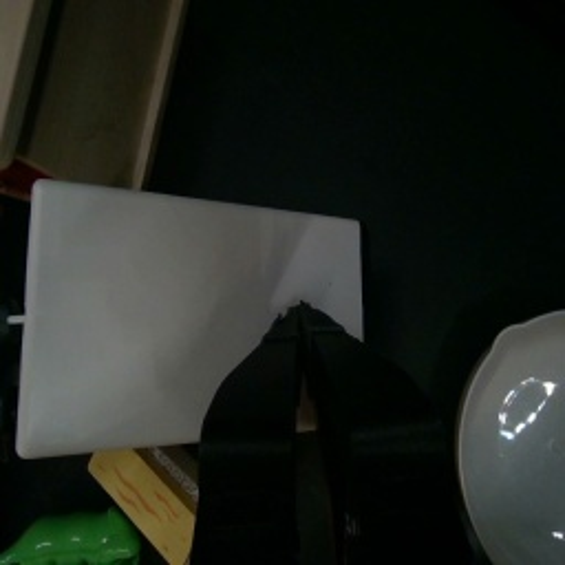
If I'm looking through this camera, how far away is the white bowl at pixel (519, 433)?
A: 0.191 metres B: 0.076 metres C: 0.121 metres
A
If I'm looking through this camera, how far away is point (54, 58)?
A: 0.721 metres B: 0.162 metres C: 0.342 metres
B
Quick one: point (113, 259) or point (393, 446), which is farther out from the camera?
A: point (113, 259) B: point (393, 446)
A
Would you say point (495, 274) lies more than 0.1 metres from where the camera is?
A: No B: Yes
B
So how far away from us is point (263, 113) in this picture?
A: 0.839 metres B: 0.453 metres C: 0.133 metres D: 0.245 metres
D
